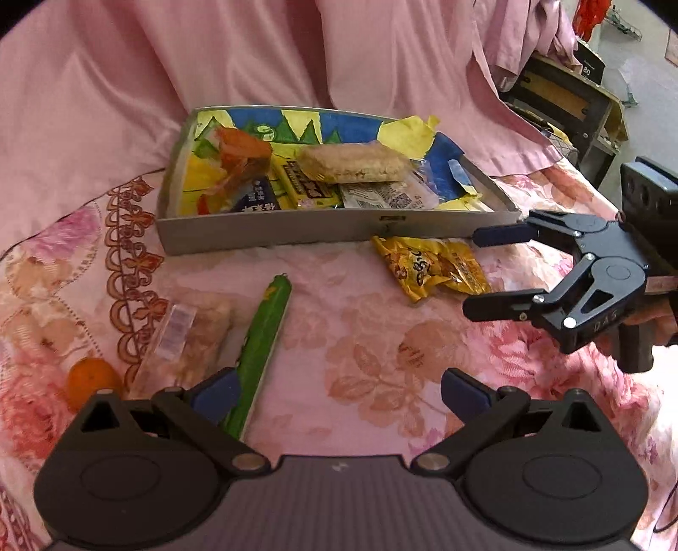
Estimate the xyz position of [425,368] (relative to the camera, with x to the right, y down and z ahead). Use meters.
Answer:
(0.055, 0.049, 0.196)

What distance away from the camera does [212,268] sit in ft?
0.697

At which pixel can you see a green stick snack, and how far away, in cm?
[265, 339], 17.5 cm

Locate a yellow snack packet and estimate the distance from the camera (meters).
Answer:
[432,267], 0.242 meters

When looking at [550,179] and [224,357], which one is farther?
[550,179]

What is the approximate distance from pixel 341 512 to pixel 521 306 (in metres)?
0.157

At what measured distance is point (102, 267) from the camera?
0.597 feet

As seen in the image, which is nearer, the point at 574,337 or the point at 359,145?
the point at 574,337

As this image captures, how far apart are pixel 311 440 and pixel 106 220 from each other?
0.238 m

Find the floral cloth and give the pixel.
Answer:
(381, 360)

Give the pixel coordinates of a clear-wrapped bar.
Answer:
(186, 339)

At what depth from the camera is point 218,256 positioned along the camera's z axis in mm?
220

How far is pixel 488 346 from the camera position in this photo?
0.219 metres

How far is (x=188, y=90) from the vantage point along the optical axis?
0.976 feet

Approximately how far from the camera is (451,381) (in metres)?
0.127

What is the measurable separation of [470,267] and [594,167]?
1.763 m

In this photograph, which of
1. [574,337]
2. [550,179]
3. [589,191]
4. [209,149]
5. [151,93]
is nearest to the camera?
[574,337]

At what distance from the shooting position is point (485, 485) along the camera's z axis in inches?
1.85

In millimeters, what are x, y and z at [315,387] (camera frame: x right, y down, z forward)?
(-14, 53, 174)

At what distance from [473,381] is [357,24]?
0.453 metres

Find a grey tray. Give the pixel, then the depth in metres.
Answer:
[296, 229], 0.230 metres

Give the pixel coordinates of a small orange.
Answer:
[91, 377]

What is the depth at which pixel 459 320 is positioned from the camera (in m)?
0.230
